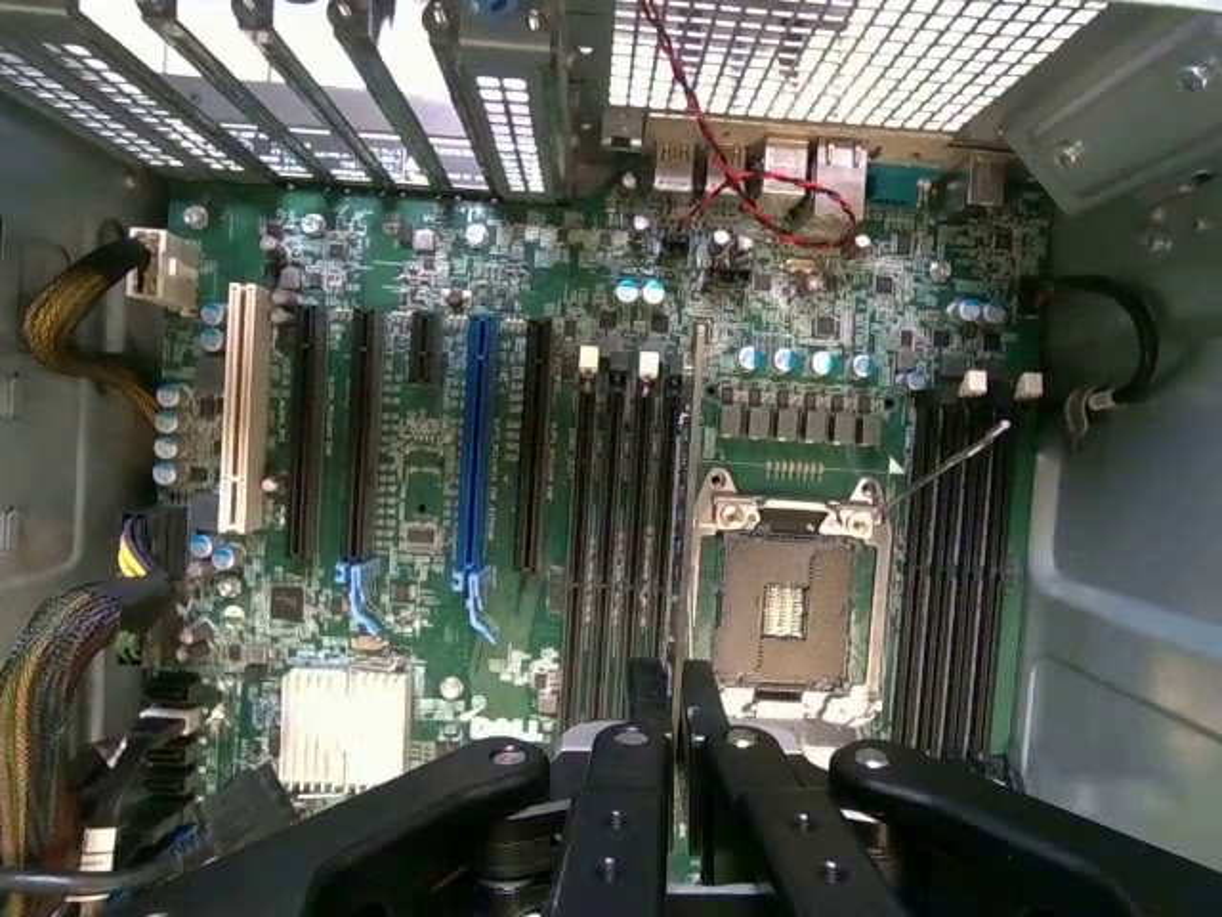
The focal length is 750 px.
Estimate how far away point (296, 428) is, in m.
0.261
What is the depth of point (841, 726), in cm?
27.9
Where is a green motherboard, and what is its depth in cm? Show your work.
Position in the image: (554, 535)
Edges: (162, 494), (914, 473)
Span in the image = √((914 − 162)² + (494 − 473)²) = 752 px
Real span ≈ 27.6 cm
Distance = focal length × real span / span in the image = 750 × 27.6 / 752 = 27.5 cm
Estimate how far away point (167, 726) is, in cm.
26.1
